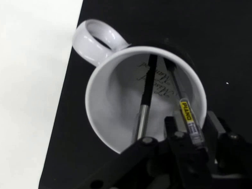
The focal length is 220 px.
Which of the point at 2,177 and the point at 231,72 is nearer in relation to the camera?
the point at 231,72

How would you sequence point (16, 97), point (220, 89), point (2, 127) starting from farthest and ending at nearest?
point (2, 127), point (16, 97), point (220, 89)

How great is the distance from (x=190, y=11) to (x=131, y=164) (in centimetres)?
17.9

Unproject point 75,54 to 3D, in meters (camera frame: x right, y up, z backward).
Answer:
(-0.057, 0.047, -0.262)

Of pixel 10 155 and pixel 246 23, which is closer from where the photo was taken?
pixel 246 23

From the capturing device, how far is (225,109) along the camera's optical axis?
0.800ft

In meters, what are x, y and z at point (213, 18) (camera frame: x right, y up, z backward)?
(0.090, 0.078, -0.217)

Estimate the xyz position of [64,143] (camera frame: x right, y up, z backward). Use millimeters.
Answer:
(-83, -67, -308)

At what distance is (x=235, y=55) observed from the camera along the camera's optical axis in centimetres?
22.3

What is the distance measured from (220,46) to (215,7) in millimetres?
40

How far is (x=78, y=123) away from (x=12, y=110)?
9.3 centimetres

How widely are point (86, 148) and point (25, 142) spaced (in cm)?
9.0

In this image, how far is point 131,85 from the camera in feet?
0.812

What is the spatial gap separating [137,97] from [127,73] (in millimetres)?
31

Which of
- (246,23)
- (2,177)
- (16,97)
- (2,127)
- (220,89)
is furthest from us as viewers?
(2,177)

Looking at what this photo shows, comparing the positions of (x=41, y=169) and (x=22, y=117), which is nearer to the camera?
(x=22, y=117)

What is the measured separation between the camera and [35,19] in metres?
0.261

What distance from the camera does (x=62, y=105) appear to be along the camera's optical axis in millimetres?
289

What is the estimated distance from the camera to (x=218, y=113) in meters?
0.247

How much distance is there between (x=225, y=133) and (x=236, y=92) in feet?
0.436

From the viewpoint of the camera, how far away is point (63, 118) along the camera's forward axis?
29.6cm

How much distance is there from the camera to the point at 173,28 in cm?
22.9

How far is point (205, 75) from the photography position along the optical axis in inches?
9.32
